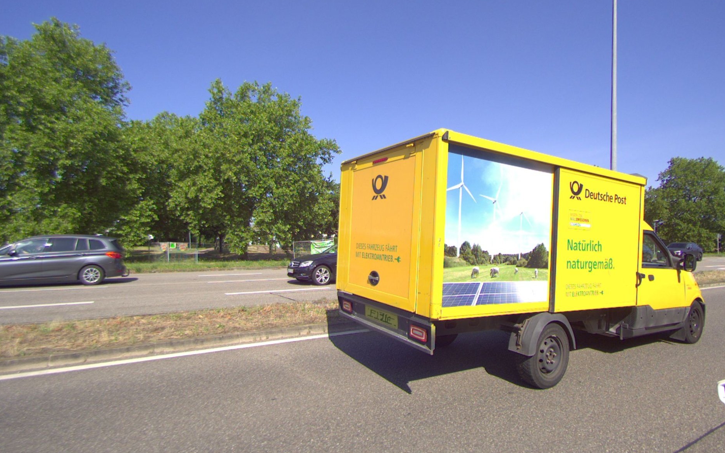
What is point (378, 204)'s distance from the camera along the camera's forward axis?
2.80m

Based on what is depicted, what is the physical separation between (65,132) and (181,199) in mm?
8061

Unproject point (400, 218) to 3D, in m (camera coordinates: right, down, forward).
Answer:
(0.30, -0.05, 2.92)

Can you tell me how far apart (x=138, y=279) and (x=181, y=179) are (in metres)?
17.3

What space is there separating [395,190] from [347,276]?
2.36ft

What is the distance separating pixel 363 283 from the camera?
8.95ft

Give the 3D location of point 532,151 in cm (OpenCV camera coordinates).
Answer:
(163, -69, 364)

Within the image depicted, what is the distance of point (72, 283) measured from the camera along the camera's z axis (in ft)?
39.2

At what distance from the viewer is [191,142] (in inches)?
1101

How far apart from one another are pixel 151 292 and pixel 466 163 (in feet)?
29.7

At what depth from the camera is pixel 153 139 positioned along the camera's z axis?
2893 centimetres

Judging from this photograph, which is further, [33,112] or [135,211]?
[135,211]

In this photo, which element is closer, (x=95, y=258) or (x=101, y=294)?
(x=101, y=294)

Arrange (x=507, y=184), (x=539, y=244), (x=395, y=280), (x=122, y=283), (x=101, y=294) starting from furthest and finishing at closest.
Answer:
(x=122, y=283) > (x=101, y=294) > (x=539, y=244) > (x=507, y=184) > (x=395, y=280)

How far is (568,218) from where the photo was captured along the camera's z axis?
3898mm

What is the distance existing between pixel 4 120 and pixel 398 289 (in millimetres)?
30259

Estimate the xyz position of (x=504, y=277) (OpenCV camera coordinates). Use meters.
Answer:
(1.28, 0.44, 3.42)

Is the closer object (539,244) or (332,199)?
(332,199)

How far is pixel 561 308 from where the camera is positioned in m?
3.84

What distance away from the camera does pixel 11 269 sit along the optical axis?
448 inches

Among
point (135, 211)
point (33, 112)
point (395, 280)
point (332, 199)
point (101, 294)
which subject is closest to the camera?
point (332, 199)

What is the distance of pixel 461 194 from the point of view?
321 centimetres

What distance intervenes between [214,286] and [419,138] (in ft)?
31.4
